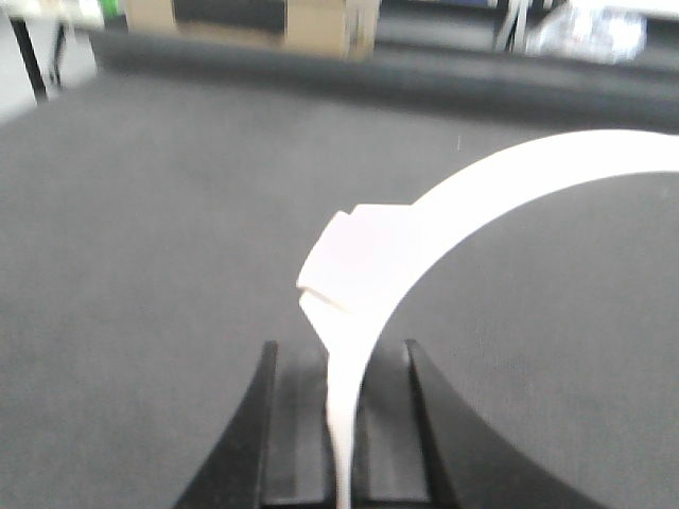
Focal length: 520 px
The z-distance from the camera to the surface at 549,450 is 424 mm.
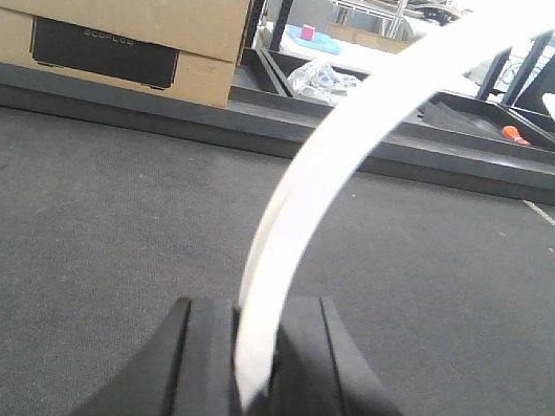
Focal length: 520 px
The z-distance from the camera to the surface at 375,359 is 618 mm.
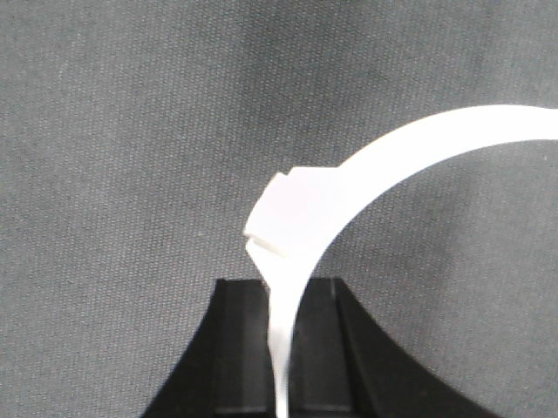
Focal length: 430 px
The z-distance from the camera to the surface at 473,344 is 218 mm.
